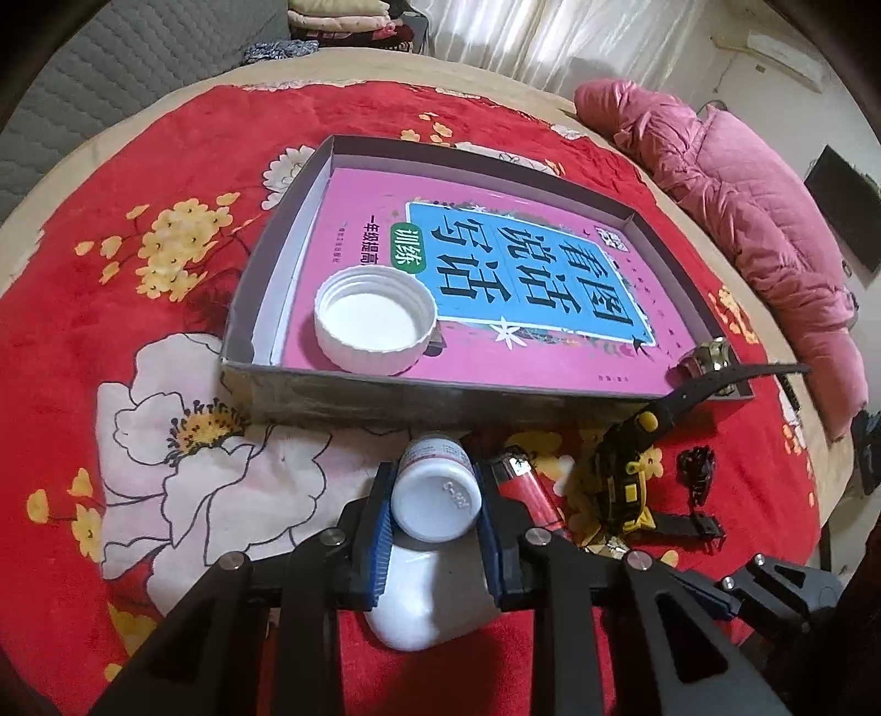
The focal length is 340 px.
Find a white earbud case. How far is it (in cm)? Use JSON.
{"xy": [434, 599], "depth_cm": 9.1}
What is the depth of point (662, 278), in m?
0.25
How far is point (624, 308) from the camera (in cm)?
21.2
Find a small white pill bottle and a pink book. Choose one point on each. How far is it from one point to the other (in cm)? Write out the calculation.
Small white pill bottle: at (438, 503), depth ≈ 9.5 cm
Pink book: at (495, 275), depth ≈ 18.9 cm
Offset in the image plane ≈ 10.5 cm
Depth offset = 18.9 - 9.5 = 9.4 cm
Distance = √(offset in the image plane² + depth offset²) = √(10.5² + 9.4²) = 14.1 cm
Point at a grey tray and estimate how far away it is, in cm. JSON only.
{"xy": [352, 394], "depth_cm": 10.6}
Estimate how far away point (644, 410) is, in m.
0.12
